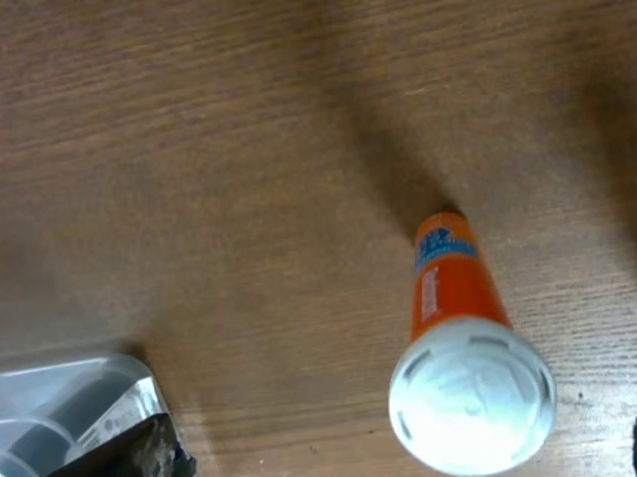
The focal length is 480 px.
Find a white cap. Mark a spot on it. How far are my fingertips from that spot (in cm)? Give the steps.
Where the fingertips would meet: at (385, 441), depth ≈ 9.5 cm
White cap: at (471, 399), depth ≈ 9.4 cm
Forward = object depth − fingertip depth = 9.4 − 9.5 = -0.1 cm
Right of the fingertips ≈ 1.7 cm
Down from the fingertips ≈ -0.9 cm
Distance = √(forward² + right² + down²) = √((-0.1)² + 1.7² + (-0.9)²) = 1.9 cm
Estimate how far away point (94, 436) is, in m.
0.206
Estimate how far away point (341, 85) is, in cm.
20.9
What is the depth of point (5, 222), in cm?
24.0
